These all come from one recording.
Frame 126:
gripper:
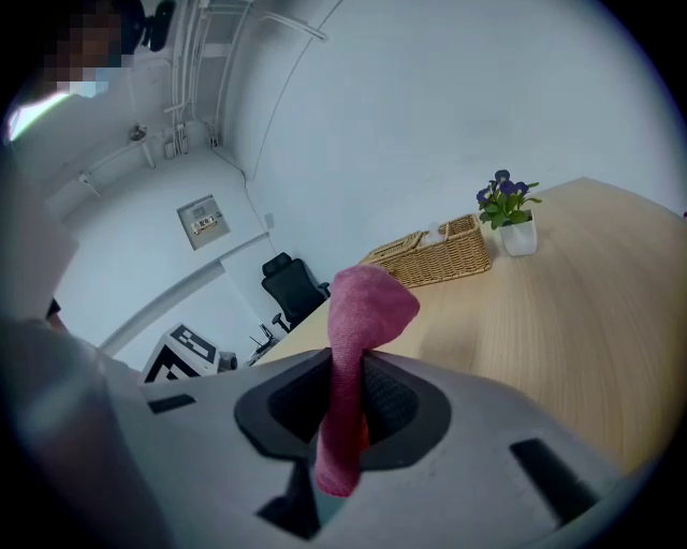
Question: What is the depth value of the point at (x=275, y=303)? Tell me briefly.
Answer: Around 1.92 meters.

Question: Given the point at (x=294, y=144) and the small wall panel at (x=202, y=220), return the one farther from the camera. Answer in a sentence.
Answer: The small wall panel at (x=202, y=220) is further.

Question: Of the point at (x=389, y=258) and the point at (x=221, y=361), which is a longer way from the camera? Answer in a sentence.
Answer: The point at (x=389, y=258) is further away.

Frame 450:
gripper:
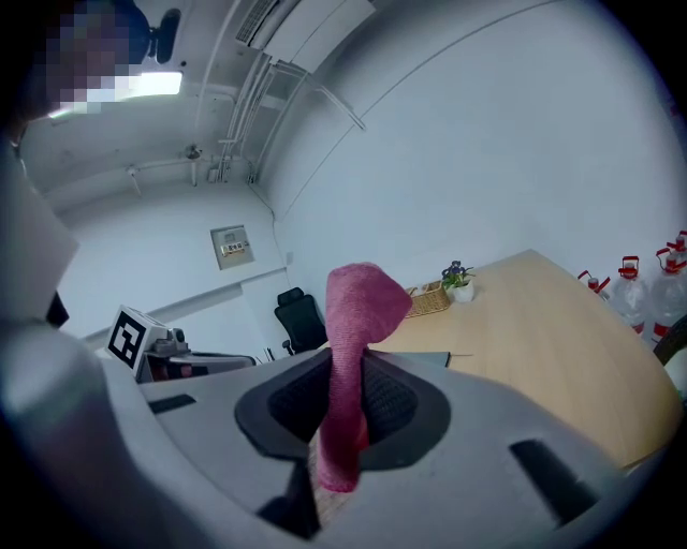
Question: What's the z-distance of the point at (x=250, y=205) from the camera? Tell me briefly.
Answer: Roughly 2.28 meters from the viewpoint.

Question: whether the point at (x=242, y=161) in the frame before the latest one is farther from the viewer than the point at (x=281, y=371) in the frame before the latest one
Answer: Yes.

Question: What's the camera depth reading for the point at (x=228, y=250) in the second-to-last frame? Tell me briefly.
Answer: 1.68 meters or so.

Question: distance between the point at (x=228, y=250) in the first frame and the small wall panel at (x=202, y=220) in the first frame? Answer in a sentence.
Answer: They're about 0.51 meters apart.

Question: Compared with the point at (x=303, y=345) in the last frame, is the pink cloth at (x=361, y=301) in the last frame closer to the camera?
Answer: Yes.

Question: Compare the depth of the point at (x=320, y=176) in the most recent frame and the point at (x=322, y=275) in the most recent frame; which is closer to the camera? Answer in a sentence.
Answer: Pretty sure it's the point at (x=320, y=176) in the most recent frame.

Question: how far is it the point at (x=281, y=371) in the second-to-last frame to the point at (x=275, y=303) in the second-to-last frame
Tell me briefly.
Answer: Just about 2.07 meters.

